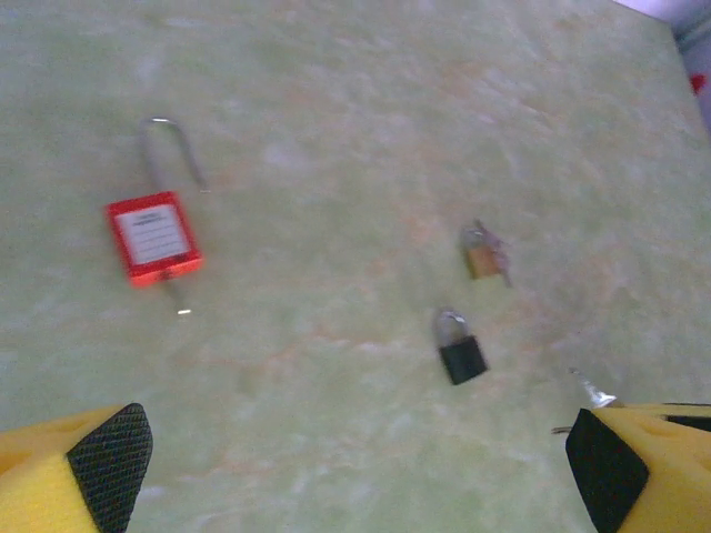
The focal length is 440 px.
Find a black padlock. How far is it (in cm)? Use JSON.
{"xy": [462, 358], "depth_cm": 31.3}
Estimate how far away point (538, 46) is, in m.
0.492
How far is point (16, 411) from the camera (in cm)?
21.0
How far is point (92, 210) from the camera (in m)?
0.250
